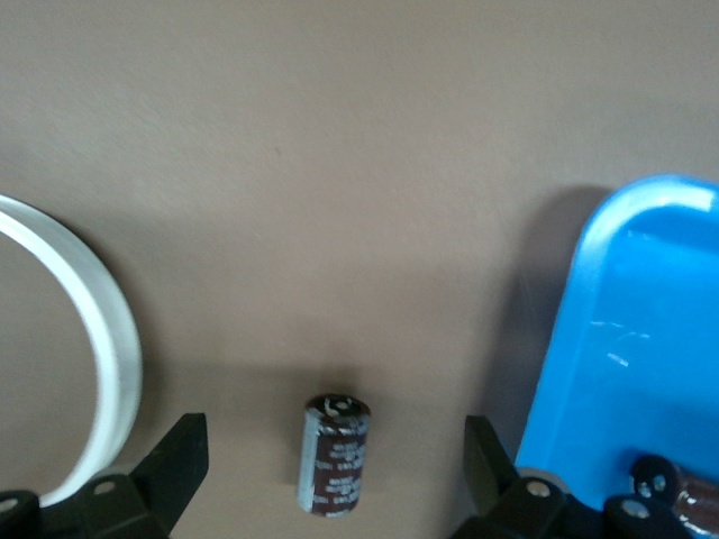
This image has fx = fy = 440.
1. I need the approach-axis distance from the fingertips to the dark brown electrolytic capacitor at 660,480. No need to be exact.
0.04 metres
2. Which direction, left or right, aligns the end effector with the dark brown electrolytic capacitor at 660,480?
right
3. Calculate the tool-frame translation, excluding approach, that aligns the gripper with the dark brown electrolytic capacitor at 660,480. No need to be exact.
right: 0.15 metres, down: 0.04 metres
